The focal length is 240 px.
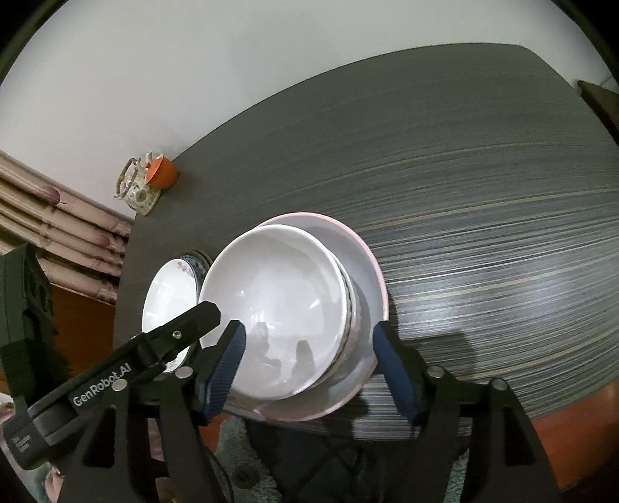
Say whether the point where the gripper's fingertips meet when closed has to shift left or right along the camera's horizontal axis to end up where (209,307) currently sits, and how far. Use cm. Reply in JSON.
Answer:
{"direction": "left", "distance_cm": 5.7}

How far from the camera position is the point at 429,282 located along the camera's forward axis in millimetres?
194

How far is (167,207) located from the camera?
1.572 ft

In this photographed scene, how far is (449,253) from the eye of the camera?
193mm

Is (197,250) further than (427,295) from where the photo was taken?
Yes

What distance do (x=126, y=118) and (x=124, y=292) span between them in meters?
0.467

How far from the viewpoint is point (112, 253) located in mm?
799

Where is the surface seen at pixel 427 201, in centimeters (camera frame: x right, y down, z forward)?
(12.3, -5.9, 21.6)

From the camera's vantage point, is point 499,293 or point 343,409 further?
point 343,409

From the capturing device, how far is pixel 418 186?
0.224 m

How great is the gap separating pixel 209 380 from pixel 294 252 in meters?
0.099

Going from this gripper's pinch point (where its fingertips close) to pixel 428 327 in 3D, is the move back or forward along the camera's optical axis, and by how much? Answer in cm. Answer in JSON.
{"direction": "forward", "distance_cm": 5.4}

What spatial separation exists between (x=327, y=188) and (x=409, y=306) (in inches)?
6.47

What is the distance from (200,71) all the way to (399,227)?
19.30 inches

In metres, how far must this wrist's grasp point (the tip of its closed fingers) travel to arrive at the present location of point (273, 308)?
0.046

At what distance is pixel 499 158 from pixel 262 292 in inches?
11.19

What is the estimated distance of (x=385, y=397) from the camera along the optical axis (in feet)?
0.596

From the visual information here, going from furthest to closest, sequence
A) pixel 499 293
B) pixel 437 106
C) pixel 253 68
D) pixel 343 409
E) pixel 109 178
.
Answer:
1. pixel 109 178
2. pixel 253 68
3. pixel 437 106
4. pixel 343 409
5. pixel 499 293

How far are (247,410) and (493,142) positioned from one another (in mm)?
433

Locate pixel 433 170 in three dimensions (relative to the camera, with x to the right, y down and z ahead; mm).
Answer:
(137, -97, 220)

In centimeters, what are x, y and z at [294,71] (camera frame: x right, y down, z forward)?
(-2.5, -37.6, 36.9)

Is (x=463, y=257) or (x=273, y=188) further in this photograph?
(x=273, y=188)

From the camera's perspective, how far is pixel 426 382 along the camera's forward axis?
6.7cm

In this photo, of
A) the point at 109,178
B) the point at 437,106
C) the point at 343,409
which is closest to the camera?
the point at 343,409

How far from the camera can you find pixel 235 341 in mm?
97

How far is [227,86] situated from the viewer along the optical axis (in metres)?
0.388

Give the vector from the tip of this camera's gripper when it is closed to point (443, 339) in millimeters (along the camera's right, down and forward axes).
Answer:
(119, 34, 46)
